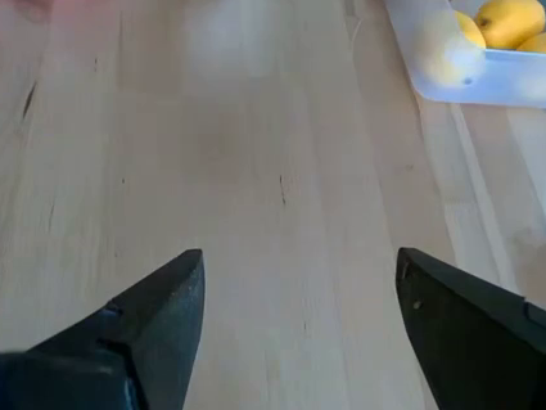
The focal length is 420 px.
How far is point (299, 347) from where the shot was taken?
0.241 meters

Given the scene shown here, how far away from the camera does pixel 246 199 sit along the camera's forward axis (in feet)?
0.886

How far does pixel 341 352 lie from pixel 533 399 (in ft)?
0.638

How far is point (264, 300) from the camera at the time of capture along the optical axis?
24.7 cm

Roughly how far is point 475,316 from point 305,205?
0.685ft

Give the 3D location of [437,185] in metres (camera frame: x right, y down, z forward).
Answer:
(0.123, -0.015, 0.318)

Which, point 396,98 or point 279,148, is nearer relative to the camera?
point 279,148

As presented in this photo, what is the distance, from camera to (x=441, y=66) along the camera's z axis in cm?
32.6

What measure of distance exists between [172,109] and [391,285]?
7.34 inches

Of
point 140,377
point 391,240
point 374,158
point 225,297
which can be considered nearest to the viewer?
point 140,377

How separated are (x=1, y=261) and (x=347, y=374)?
20.0cm

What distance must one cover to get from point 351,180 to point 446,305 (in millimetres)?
221

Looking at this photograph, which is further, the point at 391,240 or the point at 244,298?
the point at 391,240

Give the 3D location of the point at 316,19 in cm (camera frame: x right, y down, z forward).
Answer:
(3.8, -16.0, 36.0)

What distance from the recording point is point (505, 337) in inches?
2.59

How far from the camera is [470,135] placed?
350mm

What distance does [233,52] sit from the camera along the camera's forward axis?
0.319 m

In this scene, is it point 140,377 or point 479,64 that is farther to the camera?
point 479,64

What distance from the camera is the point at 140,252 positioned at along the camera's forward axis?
0.238 m

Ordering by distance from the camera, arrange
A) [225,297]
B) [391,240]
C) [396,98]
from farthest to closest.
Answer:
[396,98]
[391,240]
[225,297]

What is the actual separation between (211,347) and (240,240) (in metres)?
0.065

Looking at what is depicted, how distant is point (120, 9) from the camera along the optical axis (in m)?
0.307

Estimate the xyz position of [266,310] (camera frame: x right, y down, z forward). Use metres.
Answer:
(-0.004, 0.061, 0.244)
